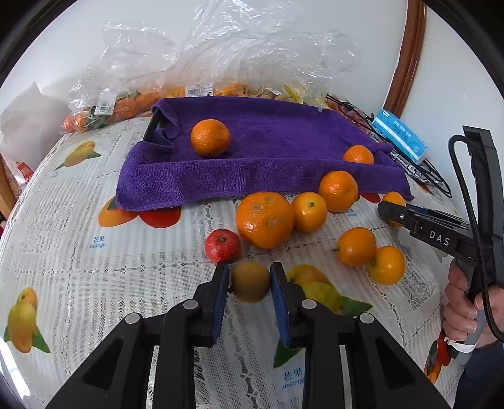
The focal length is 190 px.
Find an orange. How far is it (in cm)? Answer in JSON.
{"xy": [265, 216], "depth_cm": 12.6}
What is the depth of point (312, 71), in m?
0.241
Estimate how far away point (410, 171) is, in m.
0.286
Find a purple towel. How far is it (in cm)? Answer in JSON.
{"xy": [282, 148], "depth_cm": 24.0}
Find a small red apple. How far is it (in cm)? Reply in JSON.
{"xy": [223, 244], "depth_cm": 12.1}
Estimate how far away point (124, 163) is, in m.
0.141
